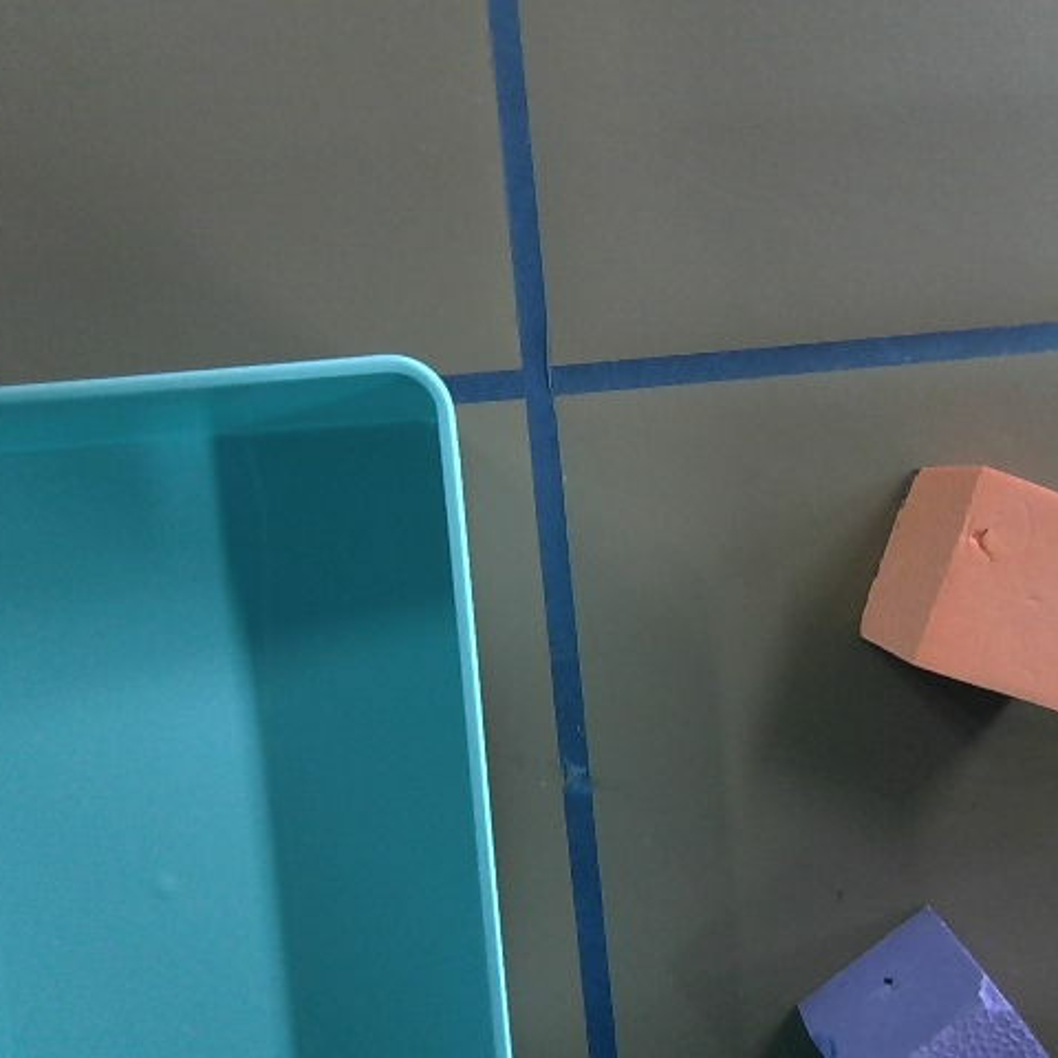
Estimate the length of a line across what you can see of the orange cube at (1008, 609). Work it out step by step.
Real span ≈ 5.9 cm
Edges: (981, 684), (1051, 491)
Apparent span = sqrt((1051 - 981)^2 + (684 - 491)^2) = 205 px
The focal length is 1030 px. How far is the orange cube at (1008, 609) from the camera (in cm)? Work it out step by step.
Depth = focal length * real span / apparent span = 1030 * 5.9 / 205 = 29.6 cm
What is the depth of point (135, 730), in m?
0.341
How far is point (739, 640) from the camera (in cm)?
35.3
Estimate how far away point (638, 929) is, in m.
0.358
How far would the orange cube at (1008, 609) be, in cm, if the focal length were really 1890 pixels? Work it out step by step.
Depth = focal length * real span / apparent span = 1890 * 5.9 / 205 = 54.4 cm
